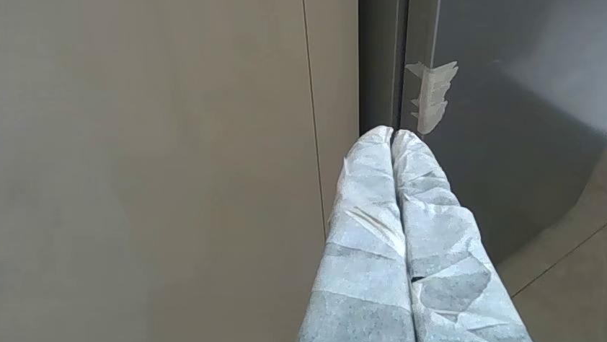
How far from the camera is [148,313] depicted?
0.64m

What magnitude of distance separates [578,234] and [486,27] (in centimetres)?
92.2

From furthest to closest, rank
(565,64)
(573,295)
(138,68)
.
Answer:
(573,295) > (565,64) > (138,68)

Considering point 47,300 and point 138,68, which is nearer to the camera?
point 138,68

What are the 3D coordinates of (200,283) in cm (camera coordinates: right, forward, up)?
(-14.0, 66.4, -15.3)

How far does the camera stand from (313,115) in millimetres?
579

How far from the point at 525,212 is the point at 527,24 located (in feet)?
1.83

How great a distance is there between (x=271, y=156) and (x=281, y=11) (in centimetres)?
18.4

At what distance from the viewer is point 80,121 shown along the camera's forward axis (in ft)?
1.41

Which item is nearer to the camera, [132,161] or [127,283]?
[132,161]

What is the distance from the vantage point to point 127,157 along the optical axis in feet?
1.56

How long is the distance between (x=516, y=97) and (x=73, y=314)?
63.4cm

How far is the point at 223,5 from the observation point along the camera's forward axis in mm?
427

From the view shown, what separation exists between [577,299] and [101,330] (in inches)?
40.02

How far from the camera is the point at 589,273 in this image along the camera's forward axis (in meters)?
1.11

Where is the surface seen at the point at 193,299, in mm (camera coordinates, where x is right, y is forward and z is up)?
(-152, 677, -177)

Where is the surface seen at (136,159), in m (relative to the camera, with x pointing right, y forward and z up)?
(-0.163, 0.483, 0.012)

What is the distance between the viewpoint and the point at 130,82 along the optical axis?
429 millimetres

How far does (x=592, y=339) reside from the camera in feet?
3.29

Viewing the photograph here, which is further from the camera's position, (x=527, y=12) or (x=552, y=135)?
(x=552, y=135)

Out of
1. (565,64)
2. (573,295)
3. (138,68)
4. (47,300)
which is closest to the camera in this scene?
(138,68)

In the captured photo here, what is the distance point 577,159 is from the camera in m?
0.99

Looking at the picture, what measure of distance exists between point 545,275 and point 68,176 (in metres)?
1.09
